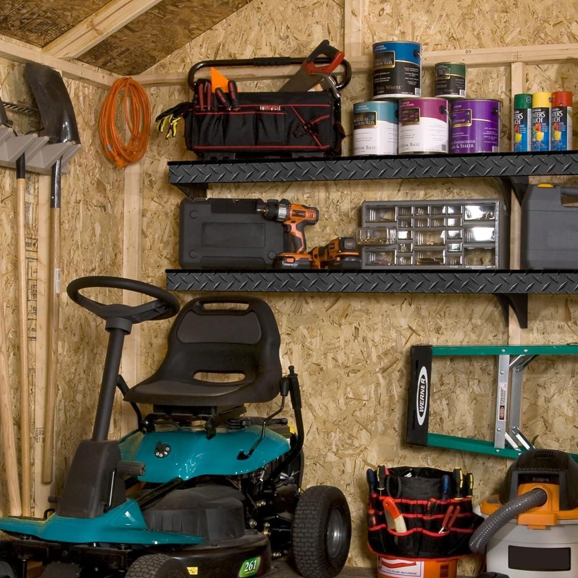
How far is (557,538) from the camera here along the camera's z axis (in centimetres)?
372

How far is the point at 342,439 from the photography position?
4.55 m

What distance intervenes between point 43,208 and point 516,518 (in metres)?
2.23

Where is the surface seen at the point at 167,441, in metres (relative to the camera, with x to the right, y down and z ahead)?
(-0.43, 0.54, 3.68)

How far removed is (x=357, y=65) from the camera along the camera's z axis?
4.51m

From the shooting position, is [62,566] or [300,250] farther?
[300,250]

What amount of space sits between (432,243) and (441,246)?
0.07 metres

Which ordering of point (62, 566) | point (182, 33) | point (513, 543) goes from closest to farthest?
point (62, 566) → point (513, 543) → point (182, 33)

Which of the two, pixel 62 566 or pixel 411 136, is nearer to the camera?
pixel 62 566

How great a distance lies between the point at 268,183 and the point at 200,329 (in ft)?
2.90

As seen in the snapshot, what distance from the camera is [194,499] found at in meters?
3.58

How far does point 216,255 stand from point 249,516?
113cm

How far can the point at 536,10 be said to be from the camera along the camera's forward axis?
14.2 ft

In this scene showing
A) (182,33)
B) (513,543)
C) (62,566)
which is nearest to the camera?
(62,566)

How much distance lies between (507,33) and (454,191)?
0.69 metres

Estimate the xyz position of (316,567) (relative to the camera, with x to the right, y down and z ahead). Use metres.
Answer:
(0.11, 1.08, 4.03)

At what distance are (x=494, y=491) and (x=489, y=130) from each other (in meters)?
1.49

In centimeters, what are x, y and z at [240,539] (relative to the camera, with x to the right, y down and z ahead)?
(-17, 88, 363)

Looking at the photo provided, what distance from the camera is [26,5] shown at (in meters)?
3.97

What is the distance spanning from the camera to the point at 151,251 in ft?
15.8

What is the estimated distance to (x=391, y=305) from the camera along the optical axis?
177 inches

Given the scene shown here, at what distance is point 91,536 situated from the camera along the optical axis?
3.15m
